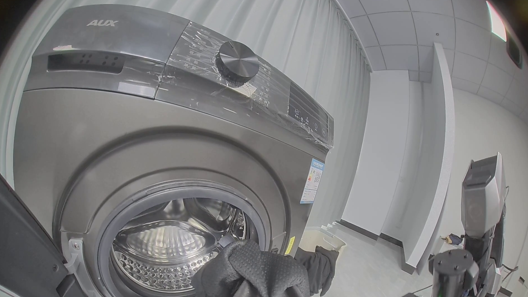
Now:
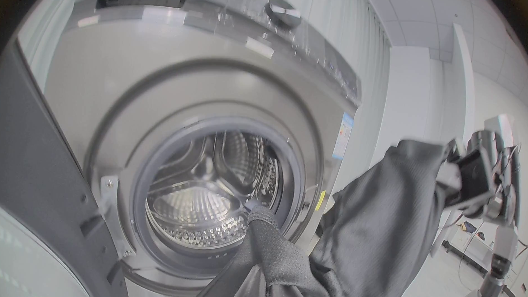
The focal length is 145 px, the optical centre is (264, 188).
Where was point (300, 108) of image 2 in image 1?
[260, 165]
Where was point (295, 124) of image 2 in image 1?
[256, 181]
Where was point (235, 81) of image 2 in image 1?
[185, 148]
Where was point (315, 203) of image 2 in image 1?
[285, 248]
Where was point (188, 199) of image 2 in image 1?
[161, 236]
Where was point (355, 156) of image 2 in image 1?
[335, 182]
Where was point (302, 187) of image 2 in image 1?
[268, 236]
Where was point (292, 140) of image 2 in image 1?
[253, 196]
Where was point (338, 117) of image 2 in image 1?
[305, 165]
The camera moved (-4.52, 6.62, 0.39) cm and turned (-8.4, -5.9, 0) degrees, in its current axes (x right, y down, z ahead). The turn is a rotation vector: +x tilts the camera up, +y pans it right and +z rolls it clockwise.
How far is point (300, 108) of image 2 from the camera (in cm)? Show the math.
In image 1: (260, 165)
Lens distortion: too large to triangulate
Estimated depth ≈ 23.2 cm
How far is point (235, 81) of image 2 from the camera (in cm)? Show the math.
In image 1: (185, 148)
Lens distortion: too large to triangulate
Estimated depth ≈ 16.5 cm
